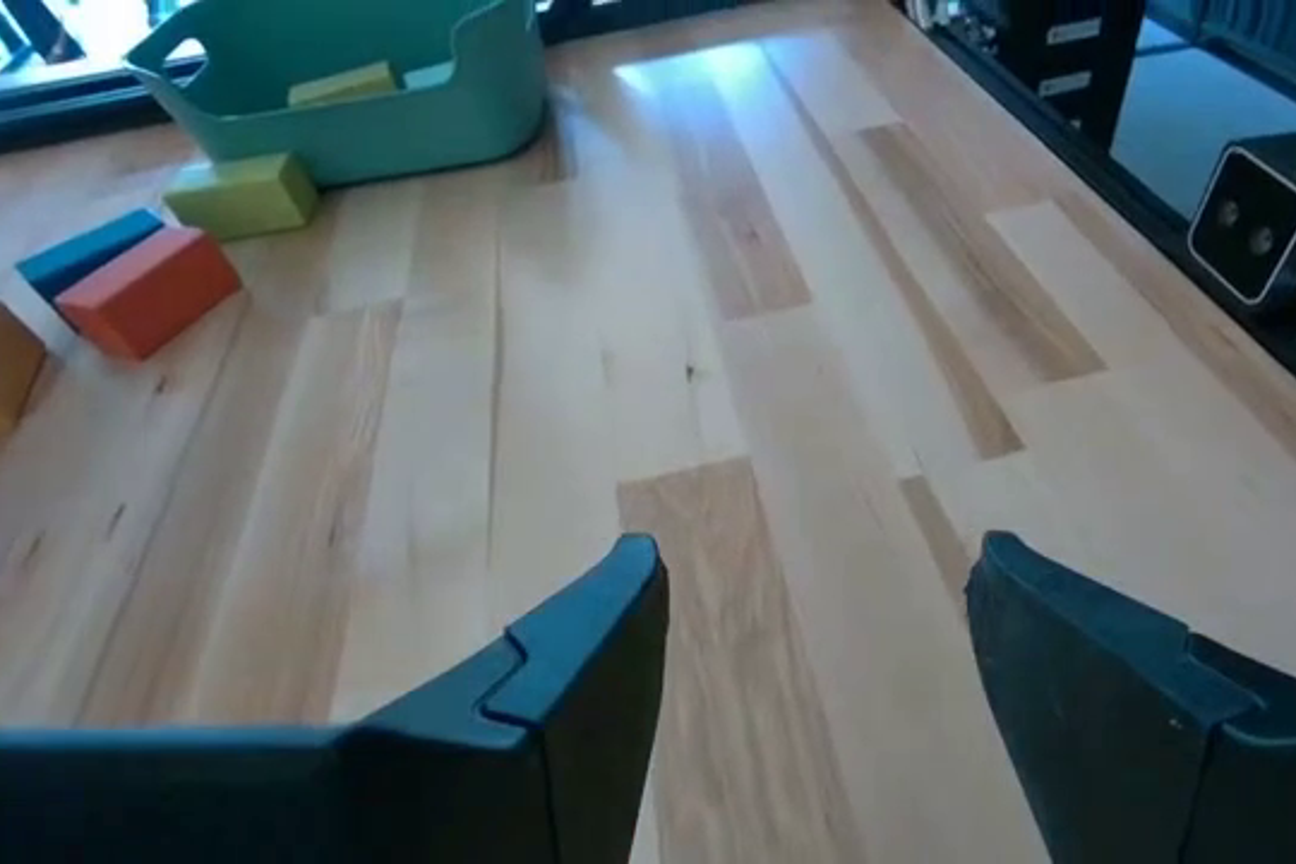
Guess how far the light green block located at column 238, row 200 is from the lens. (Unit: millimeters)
~404 mm
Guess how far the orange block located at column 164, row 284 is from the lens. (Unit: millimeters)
~352 mm
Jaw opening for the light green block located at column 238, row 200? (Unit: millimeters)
~38 mm
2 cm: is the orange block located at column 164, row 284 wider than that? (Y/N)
Y
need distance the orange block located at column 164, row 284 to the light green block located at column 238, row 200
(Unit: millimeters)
~76 mm
